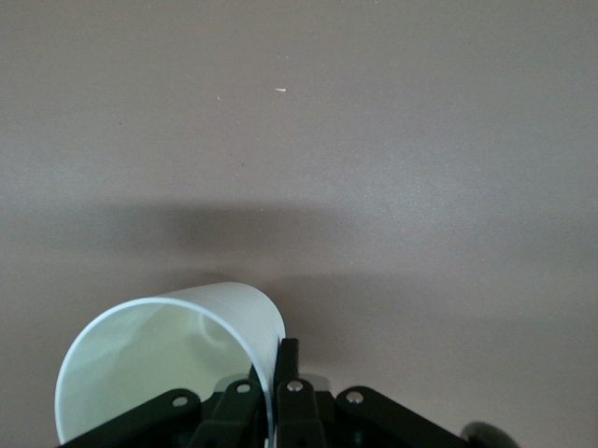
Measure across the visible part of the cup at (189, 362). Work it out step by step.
Real size ≈ 7.4 cm
Opposite edges: (62, 364), (275, 361)
Apparent size = √((275 − 62)² + (364 − 361)²) = 213 px
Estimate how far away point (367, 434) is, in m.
0.100
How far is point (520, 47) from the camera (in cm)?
21.8
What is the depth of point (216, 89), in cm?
22.4
